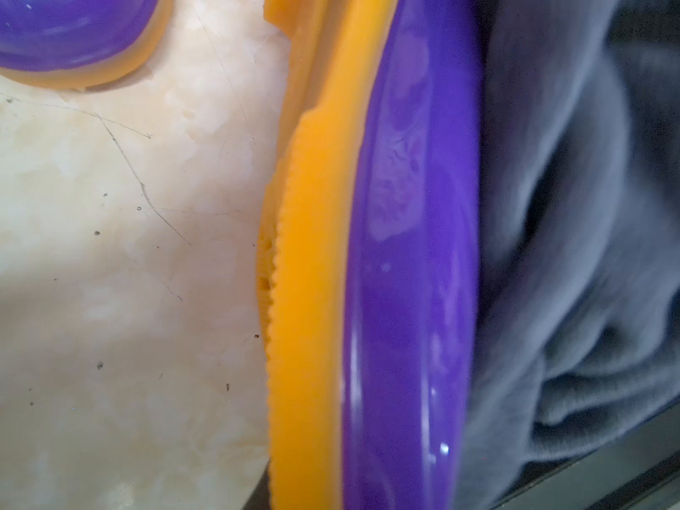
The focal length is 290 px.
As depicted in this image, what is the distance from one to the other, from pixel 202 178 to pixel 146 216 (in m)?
0.027

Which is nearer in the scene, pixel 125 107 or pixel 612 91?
pixel 612 91

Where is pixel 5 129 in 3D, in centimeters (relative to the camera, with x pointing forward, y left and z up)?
(10.3, 13.0, 4.5)

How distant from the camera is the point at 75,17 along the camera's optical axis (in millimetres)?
83

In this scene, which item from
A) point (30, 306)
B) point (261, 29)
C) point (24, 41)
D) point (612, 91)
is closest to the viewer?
point (612, 91)

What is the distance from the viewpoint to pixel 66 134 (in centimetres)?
10.7

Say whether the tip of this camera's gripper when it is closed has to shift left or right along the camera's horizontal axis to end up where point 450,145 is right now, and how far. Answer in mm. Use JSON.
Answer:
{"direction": "right", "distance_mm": 24}

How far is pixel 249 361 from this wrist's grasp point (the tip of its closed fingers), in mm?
40

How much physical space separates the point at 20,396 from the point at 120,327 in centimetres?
3.9

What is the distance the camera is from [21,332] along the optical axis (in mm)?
101

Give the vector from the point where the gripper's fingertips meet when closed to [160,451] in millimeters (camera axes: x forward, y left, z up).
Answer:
(12, 65, -23)

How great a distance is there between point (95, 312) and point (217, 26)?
12.4 centimetres

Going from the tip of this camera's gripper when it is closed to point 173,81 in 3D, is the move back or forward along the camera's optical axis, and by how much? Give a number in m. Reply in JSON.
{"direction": "forward", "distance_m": 0.019}

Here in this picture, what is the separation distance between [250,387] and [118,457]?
0.172 feet

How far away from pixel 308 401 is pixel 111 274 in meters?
0.111

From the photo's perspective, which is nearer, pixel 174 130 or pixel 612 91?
pixel 612 91

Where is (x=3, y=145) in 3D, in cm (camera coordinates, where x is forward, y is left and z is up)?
(10.2, 13.0, 4.0)

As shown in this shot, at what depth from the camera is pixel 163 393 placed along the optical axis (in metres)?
0.110

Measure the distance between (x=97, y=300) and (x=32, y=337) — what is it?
0.025 metres

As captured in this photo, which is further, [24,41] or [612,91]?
[24,41]

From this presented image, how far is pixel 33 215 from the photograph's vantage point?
10.4 centimetres

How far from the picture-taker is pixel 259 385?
4.62 inches

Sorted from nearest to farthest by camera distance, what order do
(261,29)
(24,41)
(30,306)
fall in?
(24,41) < (30,306) < (261,29)

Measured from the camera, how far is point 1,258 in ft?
0.331

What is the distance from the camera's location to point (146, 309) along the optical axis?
0.110 meters

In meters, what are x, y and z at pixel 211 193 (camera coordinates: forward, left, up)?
(0.117, 0.055, 0.025)

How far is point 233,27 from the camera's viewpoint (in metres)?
0.122
